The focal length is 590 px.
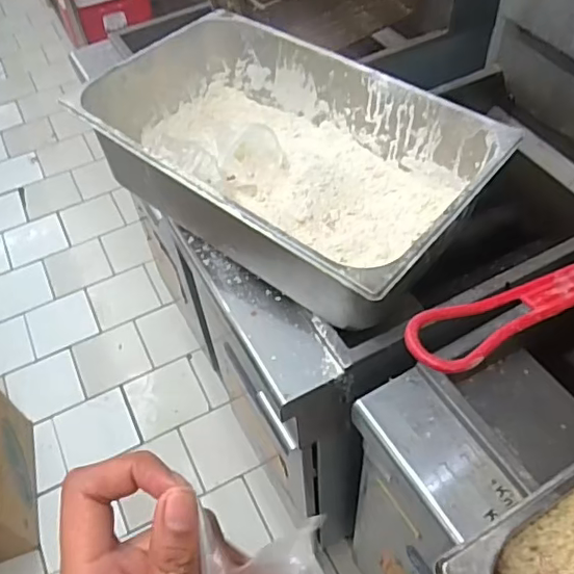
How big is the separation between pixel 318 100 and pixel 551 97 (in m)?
0.366

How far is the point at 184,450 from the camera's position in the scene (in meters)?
1.517

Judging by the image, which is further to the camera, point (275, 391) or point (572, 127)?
point (572, 127)

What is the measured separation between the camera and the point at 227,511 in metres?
1.442

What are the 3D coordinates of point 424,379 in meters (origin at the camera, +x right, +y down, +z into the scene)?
(0.155, 0.103, 0.662)

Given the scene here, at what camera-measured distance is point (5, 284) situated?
1.840 m

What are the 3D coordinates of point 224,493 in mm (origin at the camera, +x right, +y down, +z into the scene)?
(-156, 513, 1463)

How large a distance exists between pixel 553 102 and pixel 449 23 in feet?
0.885

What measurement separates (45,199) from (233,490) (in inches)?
47.83

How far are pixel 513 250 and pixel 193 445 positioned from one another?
3.064 ft

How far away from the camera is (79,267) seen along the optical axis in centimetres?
186.5

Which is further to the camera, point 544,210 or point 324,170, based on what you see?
point 544,210

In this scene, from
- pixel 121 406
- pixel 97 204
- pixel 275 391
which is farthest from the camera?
pixel 97 204

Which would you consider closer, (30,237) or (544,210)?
(544,210)

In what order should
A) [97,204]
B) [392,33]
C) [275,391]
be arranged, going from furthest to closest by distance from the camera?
[97,204] → [392,33] → [275,391]

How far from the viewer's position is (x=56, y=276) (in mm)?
1855

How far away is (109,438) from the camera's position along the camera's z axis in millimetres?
1534

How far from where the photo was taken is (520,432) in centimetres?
71.0

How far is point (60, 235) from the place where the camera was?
1.939 metres

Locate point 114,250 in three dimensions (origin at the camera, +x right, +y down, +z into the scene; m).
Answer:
(-0.552, -0.118, 1.889)

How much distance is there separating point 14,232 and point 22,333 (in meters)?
0.409

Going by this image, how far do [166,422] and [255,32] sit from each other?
3.464ft

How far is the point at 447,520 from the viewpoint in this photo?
0.578 meters
